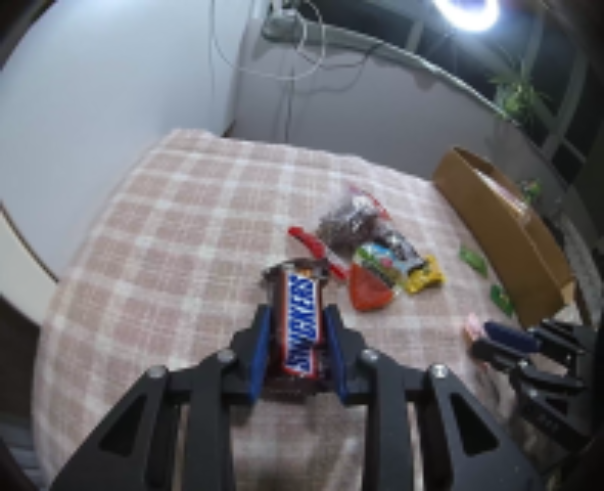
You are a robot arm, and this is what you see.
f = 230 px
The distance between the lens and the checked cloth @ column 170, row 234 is 5.7 in.
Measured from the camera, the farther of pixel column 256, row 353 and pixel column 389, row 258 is pixel column 389, row 258.
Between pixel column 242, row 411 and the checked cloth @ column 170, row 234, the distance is 4.8 in.
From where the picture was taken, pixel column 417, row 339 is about 5.2 in away.
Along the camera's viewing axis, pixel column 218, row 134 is 18.3 in out.
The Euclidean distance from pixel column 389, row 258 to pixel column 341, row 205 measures 2.2 in.
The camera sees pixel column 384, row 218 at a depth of 7.0 in.
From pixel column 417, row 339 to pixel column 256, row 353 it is 4.4 in.
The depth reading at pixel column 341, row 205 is 6.9 in.
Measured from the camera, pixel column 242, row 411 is 3.5 in away.
